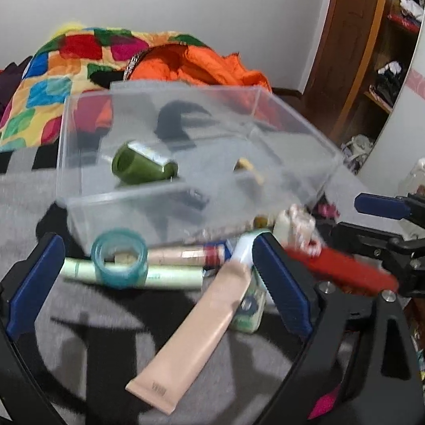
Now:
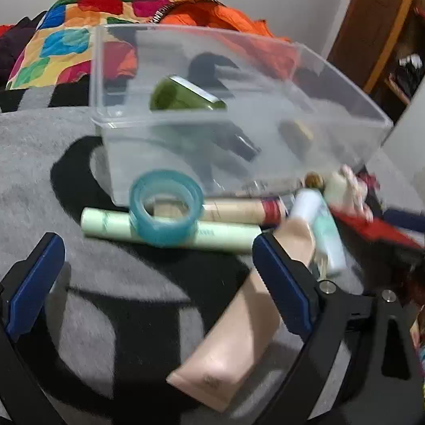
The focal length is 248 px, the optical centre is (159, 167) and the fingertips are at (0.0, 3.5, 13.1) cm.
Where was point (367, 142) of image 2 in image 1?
[326, 172]
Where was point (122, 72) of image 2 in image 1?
[99, 124]
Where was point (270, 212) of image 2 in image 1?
[210, 256]
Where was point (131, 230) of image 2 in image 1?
[96, 276]
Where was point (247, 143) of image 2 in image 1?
[197, 196]
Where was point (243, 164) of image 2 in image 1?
[195, 214]
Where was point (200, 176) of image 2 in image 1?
[156, 228]
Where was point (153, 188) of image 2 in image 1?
[112, 243]
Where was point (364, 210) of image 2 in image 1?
[308, 245]
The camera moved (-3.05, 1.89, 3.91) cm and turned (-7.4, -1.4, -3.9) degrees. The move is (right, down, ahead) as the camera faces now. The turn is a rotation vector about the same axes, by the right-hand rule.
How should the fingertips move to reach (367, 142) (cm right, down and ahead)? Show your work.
Match in image 1: (326, 172)
Lens distortion: too large to triangulate
Estimated depth ≈ 16.8 cm
Right of the camera ≈ 19.3 cm
Down from the camera ≈ -2.3 cm
From the fingertips = (right, down, depth) - fingertips = (19.3, -2.3, 16.8) - (0.0, 3.5, 13.1) = (19.3, -5.8, 3.7) cm
If I closed now, would that point be between the fingertips? no
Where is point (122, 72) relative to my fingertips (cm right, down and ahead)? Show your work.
Match in image 1: (99, 124)
Lens distortion: too large to triangulate
Estimated depth ≈ 24.8 cm
Right of the camera ≈ -4.0 cm
Down from the camera ≈ -10.1 cm
From the fingertips = (right, down, depth) - fingertips = (-4.0, -10.1, 24.8) - (0.0, 3.5, 13.1) = (-4.0, -13.6, 11.7) cm
If I closed now, would that point be between the fingertips? no
